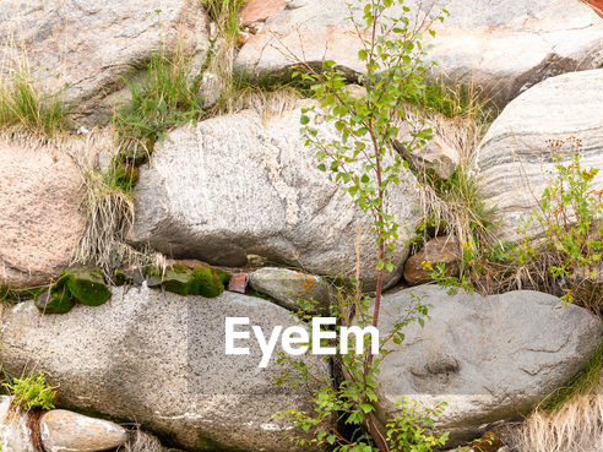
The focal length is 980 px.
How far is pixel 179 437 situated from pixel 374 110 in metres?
1.31

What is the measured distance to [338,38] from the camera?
3.98 meters

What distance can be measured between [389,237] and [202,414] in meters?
0.88

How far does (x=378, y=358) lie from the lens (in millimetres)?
3240

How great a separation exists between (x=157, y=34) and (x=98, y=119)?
1.32ft

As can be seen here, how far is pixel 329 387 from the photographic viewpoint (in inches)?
130

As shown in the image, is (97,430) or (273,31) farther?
(273,31)

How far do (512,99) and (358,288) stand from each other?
1166mm

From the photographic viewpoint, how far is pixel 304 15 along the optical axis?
412cm

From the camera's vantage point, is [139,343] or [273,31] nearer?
[139,343]

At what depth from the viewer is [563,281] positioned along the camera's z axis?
3442 mm

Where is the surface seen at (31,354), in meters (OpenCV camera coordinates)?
(-0.92, 0.45, 3.49)

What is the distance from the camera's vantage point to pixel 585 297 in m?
3.37

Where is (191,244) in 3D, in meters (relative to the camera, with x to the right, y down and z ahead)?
(-0.38, 0.07, 3.58)

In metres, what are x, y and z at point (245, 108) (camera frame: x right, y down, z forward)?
(-0.21, -0.45, 3.95)

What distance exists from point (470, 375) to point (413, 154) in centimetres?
87

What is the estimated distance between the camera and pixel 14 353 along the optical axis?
3517 millimetres

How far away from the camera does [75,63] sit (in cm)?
402

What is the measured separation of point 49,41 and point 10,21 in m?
0.20

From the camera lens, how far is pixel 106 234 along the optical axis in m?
3.63
